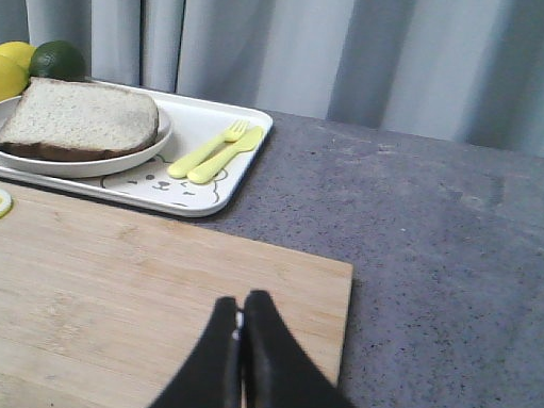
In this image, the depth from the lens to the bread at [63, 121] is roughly 20.0 in.
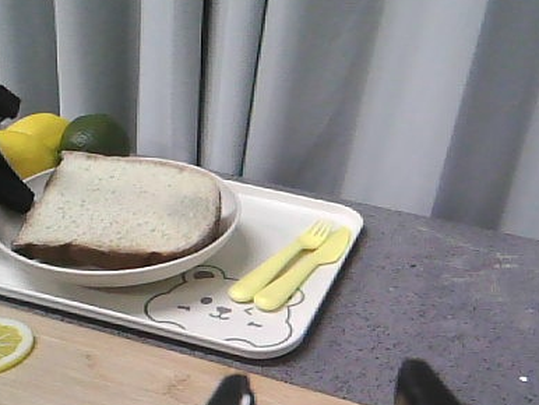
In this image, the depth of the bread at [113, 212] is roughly 21.4 in.
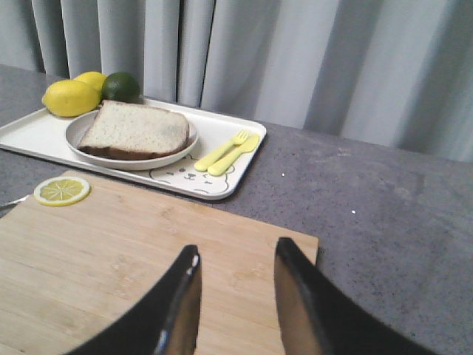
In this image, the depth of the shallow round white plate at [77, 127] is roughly 22.3 in.
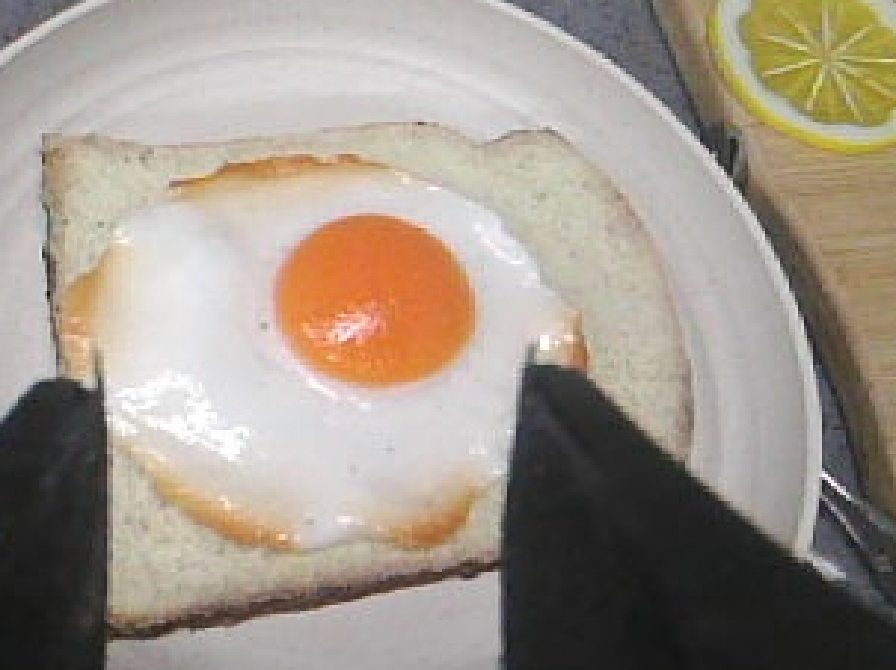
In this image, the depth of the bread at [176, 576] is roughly 10.8 in.
